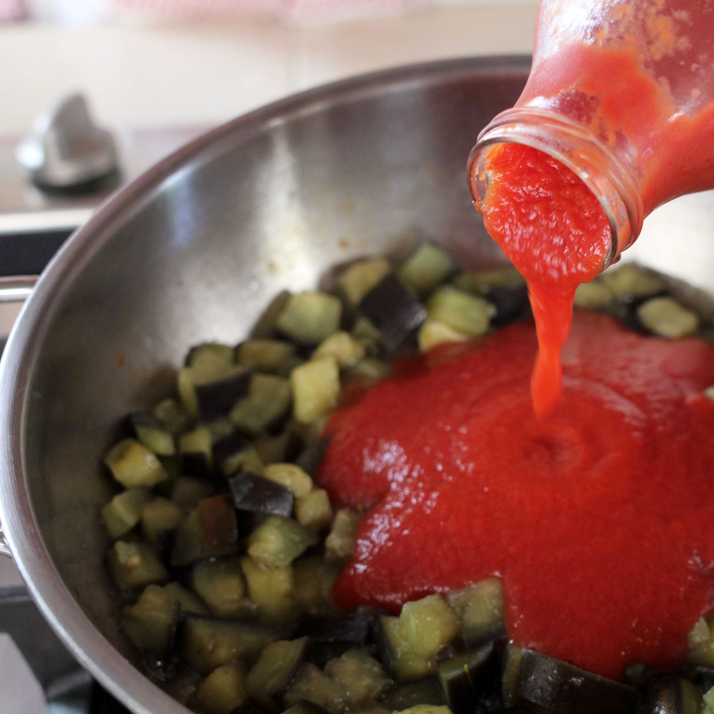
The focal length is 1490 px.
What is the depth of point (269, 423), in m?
0.473
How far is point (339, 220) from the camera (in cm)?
51.2
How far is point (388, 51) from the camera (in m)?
0.592
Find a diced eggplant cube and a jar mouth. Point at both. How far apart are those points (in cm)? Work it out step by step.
Diced eggplant cube: at (222, 641), depth ≈ 40.9 cm
Jar mouth: at (570, 156), depth ≈ 34.4 cm
Offset in the image plane ≈ 15.5 cm
Depth offset = 40.9 − 34.4 = 6.5 cm
Distance = √(offset in the image plane² + depth offset²) = √(15.5² + 6.5²) = 16.8 cm
